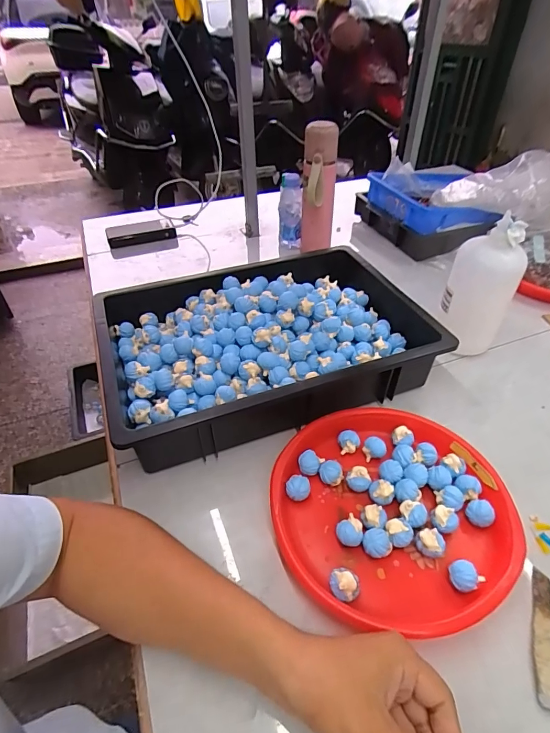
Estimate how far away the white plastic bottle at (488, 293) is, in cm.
61.1
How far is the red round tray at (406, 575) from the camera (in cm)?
45.1
